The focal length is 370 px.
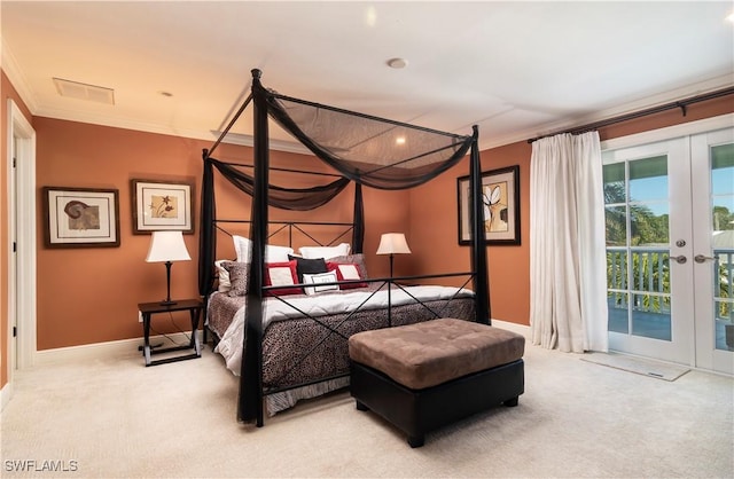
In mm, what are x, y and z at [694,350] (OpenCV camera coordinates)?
(2728, 922, 3090)

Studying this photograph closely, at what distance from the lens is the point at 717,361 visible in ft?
9.76

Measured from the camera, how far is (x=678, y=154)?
10.4 feet

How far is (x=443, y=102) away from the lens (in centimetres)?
336

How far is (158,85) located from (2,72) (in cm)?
92

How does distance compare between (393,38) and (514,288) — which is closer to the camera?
(393,38)

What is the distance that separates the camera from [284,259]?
4.07 metres

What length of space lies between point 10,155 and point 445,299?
3429 mm

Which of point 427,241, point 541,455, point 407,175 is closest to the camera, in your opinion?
point 541,455

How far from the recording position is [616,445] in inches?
77.9

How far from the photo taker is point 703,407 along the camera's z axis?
2.40m

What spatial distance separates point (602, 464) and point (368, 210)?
13.0ft

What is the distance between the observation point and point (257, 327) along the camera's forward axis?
2213 millimetres

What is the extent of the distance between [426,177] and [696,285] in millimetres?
2463

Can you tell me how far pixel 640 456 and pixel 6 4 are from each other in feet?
13.1

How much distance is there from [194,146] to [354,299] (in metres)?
2.68

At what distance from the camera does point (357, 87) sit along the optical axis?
2994 mm

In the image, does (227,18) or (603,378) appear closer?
(227,18)

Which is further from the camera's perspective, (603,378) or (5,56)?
(603,378)

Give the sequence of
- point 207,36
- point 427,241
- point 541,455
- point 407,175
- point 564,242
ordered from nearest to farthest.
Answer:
point 541,455, point 207,36, point 407,175, point 564,242, point 427,241

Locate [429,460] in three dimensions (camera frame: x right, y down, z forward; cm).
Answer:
(31, 111, 186)

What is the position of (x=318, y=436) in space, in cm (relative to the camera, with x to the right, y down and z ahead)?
(-28, 111, 210)

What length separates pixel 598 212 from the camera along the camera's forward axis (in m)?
3.54
